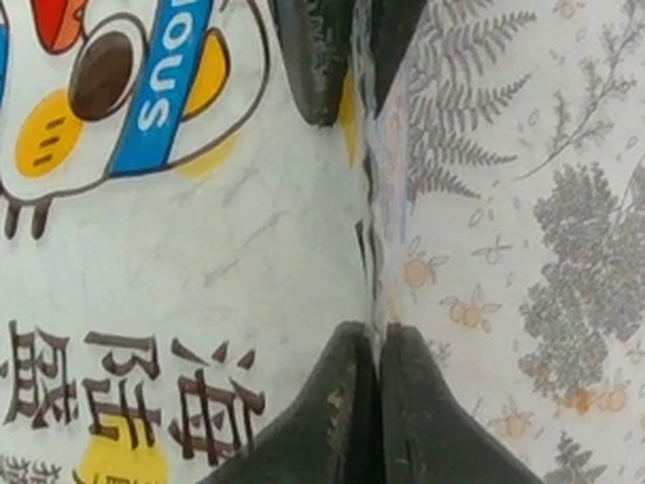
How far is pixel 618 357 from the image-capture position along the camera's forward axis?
18.57 inches

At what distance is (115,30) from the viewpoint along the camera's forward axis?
20.4 centimetres

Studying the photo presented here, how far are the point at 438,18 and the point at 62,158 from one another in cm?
27.2

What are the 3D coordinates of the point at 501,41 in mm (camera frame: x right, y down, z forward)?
(89, -99, 449)

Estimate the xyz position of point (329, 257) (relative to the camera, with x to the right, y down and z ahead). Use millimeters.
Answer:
(2, 3, 182)

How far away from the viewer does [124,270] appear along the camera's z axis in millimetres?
201

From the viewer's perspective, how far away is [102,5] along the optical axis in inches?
8.07

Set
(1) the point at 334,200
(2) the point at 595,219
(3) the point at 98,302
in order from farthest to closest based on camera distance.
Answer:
(2) the point at 595,219
(3) the point at 98,302
(1) the point at 334,200

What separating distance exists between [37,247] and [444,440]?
14.1cm

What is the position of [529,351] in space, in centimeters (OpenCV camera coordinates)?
(10.5, 5.5, 45.7)

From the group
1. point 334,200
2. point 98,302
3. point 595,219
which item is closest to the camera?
point 334,200

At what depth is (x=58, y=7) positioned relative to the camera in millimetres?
209

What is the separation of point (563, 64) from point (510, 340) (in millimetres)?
142

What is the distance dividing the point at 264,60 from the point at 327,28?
0.06 meters

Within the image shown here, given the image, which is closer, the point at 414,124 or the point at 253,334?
the point at 253,334

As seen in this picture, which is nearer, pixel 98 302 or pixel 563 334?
pixel 98 302

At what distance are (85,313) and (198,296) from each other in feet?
0.09

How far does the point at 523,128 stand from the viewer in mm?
453

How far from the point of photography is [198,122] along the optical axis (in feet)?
0.64

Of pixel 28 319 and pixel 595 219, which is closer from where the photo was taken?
pixel 28 319

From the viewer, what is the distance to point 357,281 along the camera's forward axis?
0.587 ft

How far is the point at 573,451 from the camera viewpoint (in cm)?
46.5

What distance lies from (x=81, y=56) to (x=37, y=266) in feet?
0.16
